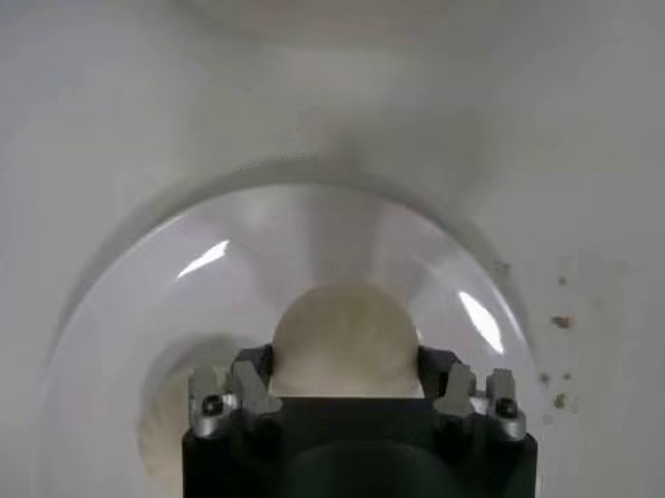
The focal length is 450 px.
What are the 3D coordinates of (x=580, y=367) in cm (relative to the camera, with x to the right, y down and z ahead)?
(18.1, 8.6, 32.8)

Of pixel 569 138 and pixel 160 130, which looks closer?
pixel 160 130

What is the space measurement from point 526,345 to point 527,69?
200 mm

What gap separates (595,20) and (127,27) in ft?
1.113

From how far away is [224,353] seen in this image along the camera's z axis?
0.289 meters

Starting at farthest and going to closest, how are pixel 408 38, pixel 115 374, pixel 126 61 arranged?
pixel 408 38 → pixel 126 61 → pixel 115 374

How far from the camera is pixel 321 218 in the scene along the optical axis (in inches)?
11.24

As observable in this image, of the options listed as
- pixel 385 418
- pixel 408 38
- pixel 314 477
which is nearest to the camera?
pixel 314 477

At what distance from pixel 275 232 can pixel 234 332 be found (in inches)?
2.78

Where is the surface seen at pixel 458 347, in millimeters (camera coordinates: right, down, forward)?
(86, 67, 307)

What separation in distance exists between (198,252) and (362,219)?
10.5cm

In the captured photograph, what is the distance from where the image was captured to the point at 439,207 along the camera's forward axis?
31.9 cm

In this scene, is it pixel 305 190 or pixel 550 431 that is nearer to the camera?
pixel 305 190

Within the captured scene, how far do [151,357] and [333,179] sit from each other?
0.167 m

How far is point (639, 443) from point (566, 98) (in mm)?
263

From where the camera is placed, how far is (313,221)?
0.286 metres

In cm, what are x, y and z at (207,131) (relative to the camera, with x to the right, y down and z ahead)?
(-8.4, -7.9, 30.0)

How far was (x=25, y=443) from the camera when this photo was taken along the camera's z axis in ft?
0.902

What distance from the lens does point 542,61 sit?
335 millimetres

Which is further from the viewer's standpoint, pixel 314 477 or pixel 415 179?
pixel 415 179

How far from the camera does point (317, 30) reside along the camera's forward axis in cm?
31.4

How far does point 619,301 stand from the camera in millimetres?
335

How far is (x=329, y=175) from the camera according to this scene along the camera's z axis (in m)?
0.310
